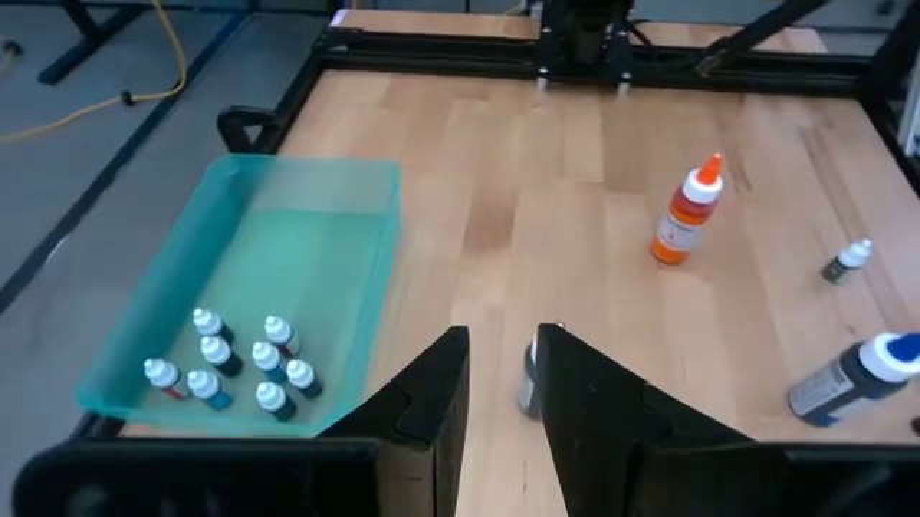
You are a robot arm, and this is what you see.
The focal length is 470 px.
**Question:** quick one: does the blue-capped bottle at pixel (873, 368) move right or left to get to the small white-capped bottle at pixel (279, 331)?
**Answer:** Left.

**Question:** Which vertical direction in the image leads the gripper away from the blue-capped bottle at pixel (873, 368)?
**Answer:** Up.

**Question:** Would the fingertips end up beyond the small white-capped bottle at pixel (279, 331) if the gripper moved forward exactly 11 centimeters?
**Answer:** No.

